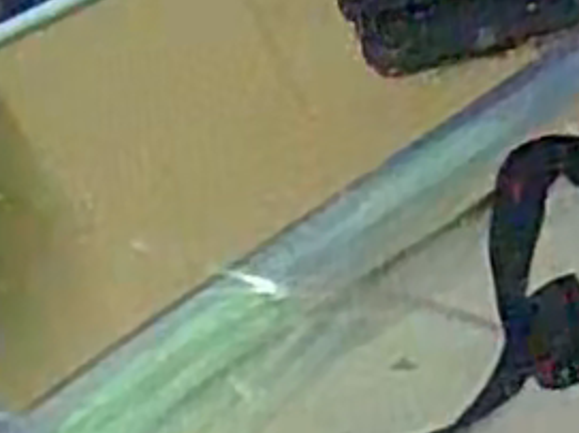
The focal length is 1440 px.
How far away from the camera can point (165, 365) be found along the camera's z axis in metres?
0.56

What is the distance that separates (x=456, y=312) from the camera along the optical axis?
578mm

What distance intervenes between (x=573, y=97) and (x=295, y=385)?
7.10 inches

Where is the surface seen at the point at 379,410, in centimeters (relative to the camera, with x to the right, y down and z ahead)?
(3.5, 7.5, 56.3)

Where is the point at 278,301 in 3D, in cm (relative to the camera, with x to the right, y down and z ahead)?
(-0.4, 3.4, 57.8)

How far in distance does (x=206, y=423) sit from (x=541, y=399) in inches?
5.05

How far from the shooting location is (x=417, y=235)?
592 mm

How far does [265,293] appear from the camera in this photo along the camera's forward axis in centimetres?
57.9

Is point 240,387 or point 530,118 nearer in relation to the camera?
point 240,387

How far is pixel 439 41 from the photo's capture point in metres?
0.63

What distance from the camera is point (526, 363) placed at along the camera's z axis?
56.2 centimetres

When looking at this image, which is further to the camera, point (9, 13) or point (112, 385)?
point (9, 13)

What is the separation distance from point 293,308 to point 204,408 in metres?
0.06

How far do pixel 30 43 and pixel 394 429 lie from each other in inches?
9.59

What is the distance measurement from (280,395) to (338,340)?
33 mm

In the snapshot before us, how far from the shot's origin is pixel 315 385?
566mm

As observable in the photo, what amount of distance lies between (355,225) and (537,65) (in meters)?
0.12

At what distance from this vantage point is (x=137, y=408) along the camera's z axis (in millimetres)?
558

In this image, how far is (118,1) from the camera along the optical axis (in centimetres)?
66.1

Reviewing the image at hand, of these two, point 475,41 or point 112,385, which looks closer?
point 112,385

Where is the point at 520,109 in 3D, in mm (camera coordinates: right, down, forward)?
(100, -46, 625)
